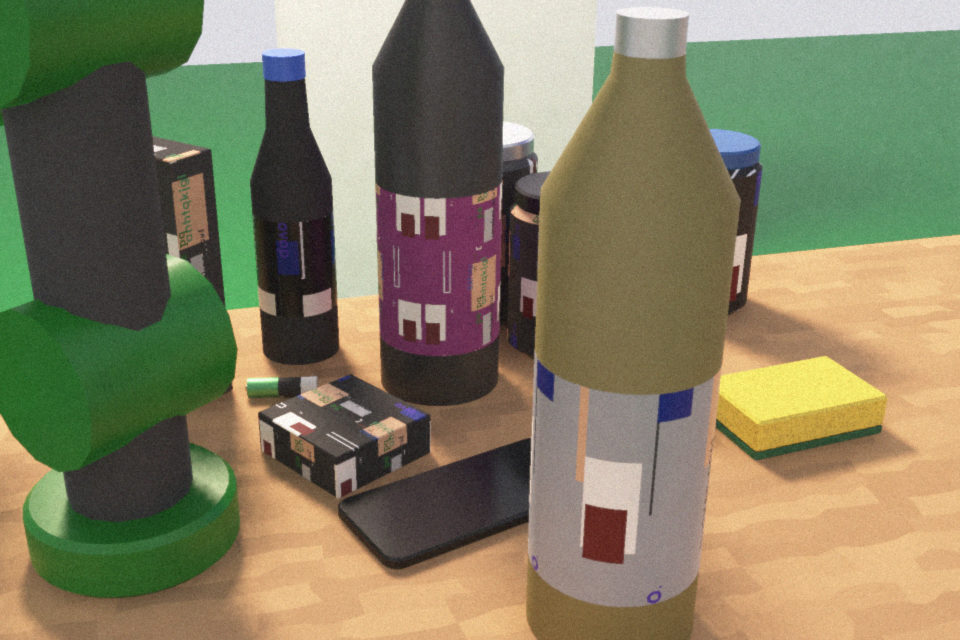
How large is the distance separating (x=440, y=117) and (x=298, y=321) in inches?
8.42

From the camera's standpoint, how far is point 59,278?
54.7cm

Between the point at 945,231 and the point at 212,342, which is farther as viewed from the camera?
the point at 945,231

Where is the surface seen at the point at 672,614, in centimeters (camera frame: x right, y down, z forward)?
(9.4, 14.4, 54.8)

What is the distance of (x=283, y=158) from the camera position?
796 millimetres

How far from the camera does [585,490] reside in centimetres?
51.4

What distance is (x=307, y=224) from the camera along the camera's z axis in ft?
2.663

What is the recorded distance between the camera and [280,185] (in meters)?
0.798

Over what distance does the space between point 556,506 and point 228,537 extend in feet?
0.682

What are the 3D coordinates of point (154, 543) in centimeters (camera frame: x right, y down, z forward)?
(-17.2, 11.8, 59.0)

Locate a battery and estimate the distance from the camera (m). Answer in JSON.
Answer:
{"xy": [280, 386], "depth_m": 0.799}

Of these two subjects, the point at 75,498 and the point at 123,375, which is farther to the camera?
the point at 75,498

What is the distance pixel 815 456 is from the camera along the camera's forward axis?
74.1 cm

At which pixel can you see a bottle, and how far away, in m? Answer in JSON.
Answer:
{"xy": [628, 349], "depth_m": 0.479}

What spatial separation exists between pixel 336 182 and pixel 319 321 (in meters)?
1.582

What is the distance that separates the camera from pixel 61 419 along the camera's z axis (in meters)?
0.559

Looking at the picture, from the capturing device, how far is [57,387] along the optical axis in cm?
55.0

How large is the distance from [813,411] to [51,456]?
0.470 m

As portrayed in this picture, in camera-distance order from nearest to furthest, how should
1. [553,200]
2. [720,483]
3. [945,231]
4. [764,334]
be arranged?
[553,200], [720,483], [764,334], [945,231]
